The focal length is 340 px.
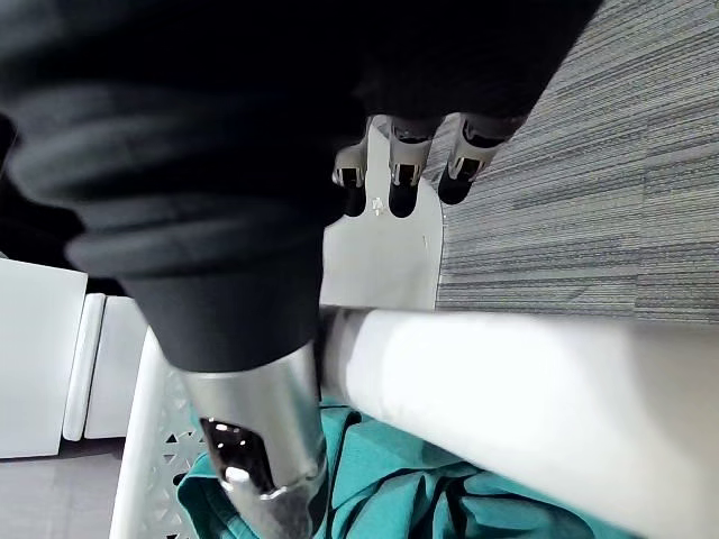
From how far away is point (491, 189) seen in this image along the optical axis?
69.9 centimetres

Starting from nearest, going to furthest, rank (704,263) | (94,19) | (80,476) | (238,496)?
(94,19)
(238,496)
(80,476)
(704,263)

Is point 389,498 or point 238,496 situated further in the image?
point 389,498

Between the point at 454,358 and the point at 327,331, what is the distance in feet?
0.098

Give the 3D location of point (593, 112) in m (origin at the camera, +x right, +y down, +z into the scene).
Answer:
(0.405, -0.283, 0.563)

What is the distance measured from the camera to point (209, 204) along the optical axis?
0.045m

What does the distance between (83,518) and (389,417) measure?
33.0 centimetres

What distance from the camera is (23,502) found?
261mm

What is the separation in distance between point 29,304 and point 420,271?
0.622 meters

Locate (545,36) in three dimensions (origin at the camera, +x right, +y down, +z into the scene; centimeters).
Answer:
(3.5, -4.4, 6.0)

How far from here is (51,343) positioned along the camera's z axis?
1.169ft

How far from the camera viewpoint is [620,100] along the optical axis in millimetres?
533

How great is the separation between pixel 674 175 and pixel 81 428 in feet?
2.656

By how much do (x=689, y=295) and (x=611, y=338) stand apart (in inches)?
21.38

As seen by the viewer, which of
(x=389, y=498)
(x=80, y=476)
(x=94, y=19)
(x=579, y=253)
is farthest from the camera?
(x=579, y=253)

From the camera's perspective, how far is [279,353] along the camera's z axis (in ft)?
0.190

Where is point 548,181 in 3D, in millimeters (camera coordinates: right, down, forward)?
(352, -179, 605)

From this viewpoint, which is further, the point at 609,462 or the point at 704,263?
the point at 704,263

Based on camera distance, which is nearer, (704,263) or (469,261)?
(704,263)

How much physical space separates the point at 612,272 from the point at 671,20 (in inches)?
15.49

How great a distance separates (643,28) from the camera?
521mm

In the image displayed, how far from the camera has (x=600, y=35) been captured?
57.5cm

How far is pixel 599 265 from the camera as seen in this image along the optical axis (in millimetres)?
518
